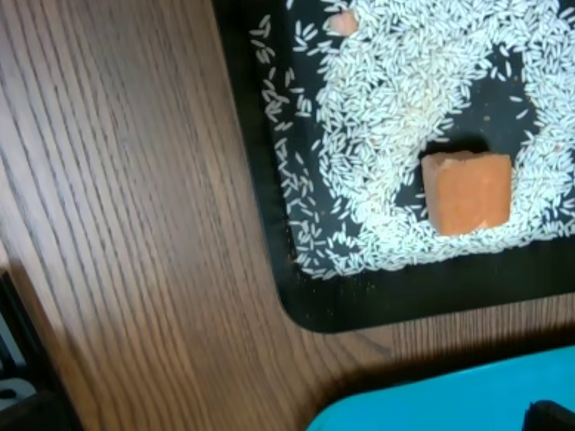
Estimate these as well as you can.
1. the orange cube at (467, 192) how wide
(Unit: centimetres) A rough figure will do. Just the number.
4
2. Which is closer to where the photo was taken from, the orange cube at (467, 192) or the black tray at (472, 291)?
orange cube
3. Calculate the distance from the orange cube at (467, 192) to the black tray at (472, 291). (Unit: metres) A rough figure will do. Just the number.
0.06
